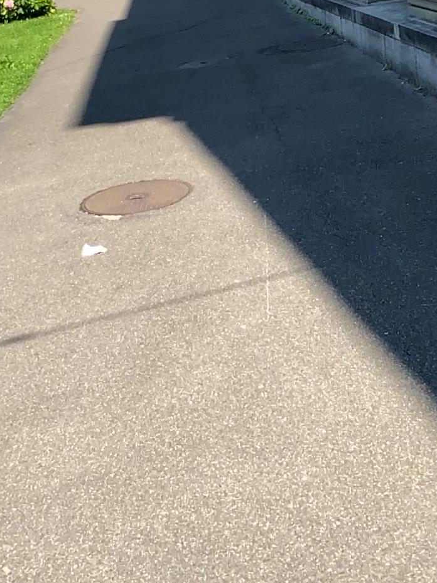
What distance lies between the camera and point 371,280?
4.02m

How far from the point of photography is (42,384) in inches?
141

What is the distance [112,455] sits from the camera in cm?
307

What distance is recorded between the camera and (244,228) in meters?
4.83

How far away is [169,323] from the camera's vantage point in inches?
155

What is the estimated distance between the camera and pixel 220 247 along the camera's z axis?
4628 millimetres

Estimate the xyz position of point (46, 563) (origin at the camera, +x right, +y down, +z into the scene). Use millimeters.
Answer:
(-432, 679, 2613)

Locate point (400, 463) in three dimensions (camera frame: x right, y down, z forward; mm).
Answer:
(492, 465, 2786)

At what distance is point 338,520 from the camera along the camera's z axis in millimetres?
2595

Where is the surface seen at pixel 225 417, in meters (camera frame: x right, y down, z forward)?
(0.02, 0.39, 3.18)

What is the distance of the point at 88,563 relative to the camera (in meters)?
2.59

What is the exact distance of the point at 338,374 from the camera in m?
3.34
